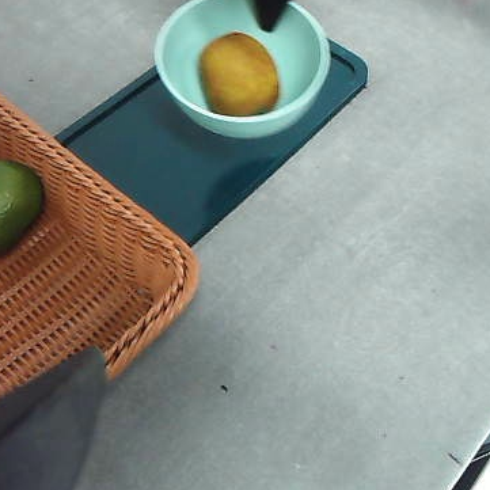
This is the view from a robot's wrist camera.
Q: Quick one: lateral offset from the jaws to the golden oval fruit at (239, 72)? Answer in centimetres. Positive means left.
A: 6.7
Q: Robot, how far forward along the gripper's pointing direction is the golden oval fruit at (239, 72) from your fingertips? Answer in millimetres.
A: 401
